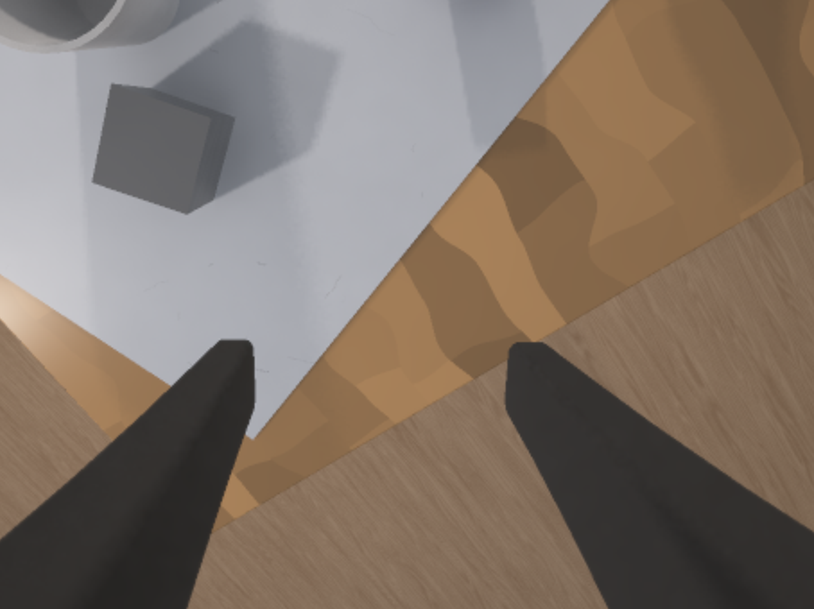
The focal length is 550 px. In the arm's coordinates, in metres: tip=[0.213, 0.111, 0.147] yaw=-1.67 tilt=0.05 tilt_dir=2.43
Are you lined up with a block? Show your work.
Block: at (162, 147)
Where the gripper would land: (374, 205)
Offset right in the picture ≈ -0.107 m
Offset up in the picture ≈ 0.037 m
Picture right, in the arm's axes = (cos(yaw), sin(yaw)) = (cos(-1.67), sin(-1.67)) = (-0.099, -0.995)
Picture up, in the arm's axes = (-sin(yaw), cos(yaw)) = (0.995, -0.099)
Move = offset right × picture right + offset up × picture up = -0.107 × (-0.099, -0.995) + 0.037 × (0.995, -0.099) = (0.047, 0.103) m
Goal = tip + move = (0.213, 0.111) + (0.047, 0.103) = (0.260, 0.214) m
Distance to move = √(0.047² + 0.103²) = 0.113 m
Lined up (within 0.02 m)? 0.113 ≥ 0.02, so no
